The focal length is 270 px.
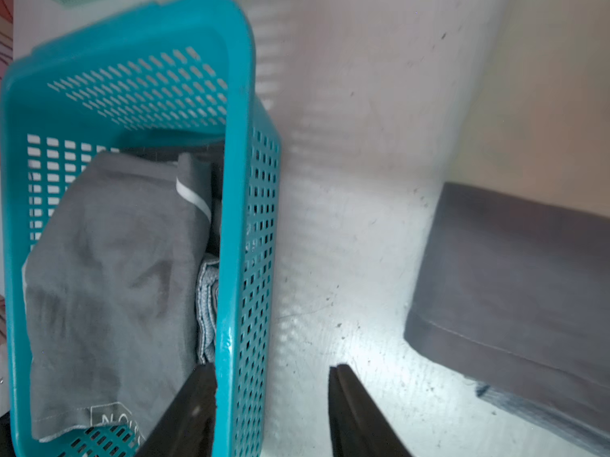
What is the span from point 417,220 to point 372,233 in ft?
0.102

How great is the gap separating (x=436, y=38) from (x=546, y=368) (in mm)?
198

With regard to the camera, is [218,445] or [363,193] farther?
[363,193]

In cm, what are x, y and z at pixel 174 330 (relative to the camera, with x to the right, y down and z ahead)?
(-9.8, 7.1, 19.5)

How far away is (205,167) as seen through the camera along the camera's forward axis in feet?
0.660

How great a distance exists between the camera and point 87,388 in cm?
25.5

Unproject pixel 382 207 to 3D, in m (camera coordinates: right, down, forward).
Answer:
(0.055, -0.014, 0.202)

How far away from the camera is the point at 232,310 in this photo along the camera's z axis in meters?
0.146

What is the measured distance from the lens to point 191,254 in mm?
191

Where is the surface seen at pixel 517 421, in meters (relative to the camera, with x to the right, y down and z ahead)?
(0.130, 0.111, 0.181)

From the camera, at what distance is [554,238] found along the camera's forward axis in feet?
0.545

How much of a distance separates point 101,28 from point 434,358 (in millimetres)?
297

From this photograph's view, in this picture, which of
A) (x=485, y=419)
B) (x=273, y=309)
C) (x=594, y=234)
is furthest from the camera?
(x=273, y=309)

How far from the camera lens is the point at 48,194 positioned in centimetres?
25.4

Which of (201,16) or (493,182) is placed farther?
(493,182)

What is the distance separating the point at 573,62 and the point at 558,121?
0.095ft

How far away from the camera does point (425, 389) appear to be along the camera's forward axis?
0.655 ft

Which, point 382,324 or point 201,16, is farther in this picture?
point 382,324

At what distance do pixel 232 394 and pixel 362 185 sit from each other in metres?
0.154

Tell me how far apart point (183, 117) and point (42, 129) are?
0.148 metres

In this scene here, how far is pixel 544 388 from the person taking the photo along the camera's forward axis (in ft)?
0.560

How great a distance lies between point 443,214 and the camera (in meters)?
0.185

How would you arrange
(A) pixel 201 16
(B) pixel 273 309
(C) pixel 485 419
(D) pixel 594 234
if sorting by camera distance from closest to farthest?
(A) pixel 201 16 < (D) pixel 594 234 < (C) pixel 485 419 < (B) pixel 273 309
